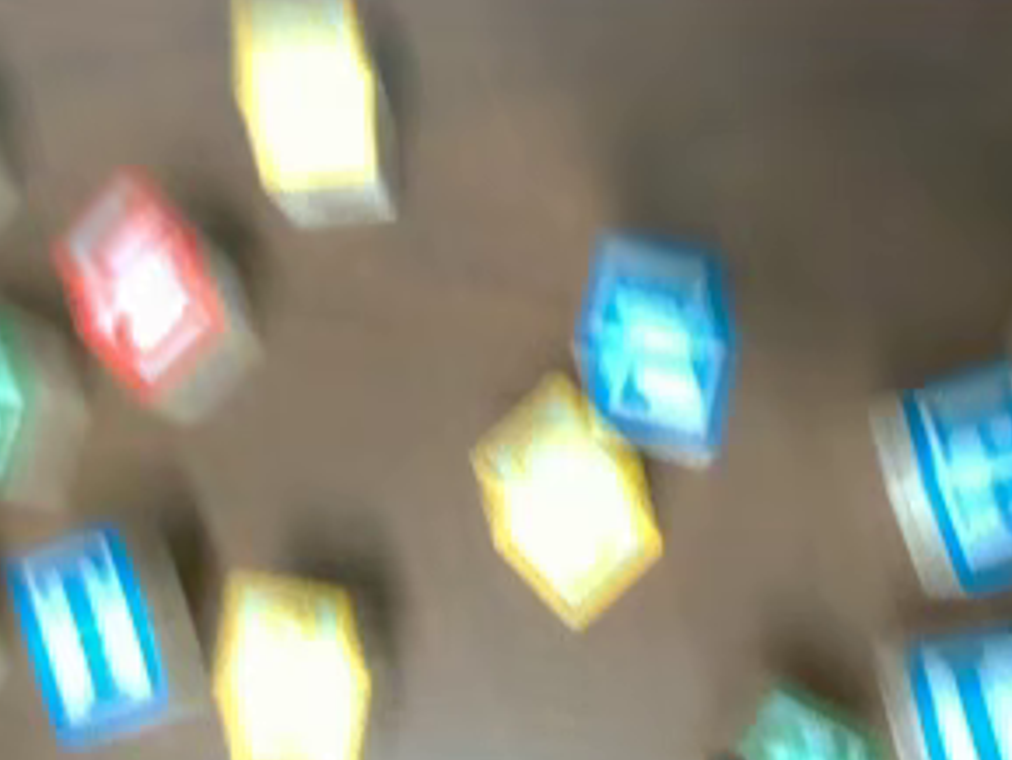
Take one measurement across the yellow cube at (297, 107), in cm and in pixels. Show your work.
Real size ~ 3.4 cm
Opposite edges: (246, 120), (379, 87)
Size in the image = sqrt((379 - 246)**2 + (120 - 87)**2) = 137 px
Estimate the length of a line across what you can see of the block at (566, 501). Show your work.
Real size ~ 3.7 cm
Opposite edges: (505, 558), (626, 446)
Size in the image = sqrt((626 - 505)**2 + (558 - 446)**2) = 165 px
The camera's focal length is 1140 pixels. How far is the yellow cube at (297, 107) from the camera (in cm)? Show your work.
Depth = focal length * real size / size in the image = 1140 * 3.4 / 137 = 28.3 cm
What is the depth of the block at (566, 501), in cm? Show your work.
Depth = focal length * real size / size in the image = 1140 * 3.7 / 165 = 25.6 cm
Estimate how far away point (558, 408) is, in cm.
28.8
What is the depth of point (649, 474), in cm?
28.8
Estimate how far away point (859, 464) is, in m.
0.282
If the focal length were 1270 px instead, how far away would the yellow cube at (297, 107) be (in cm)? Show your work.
Depth = focal length * real size / size in the image = 1270 * 3.4 / 137 = 31.5 cm
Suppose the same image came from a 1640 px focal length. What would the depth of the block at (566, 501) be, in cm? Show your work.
Depth = focal length * real size / size in the image = 1640 * 3.7 / 165 = 36.8 cm
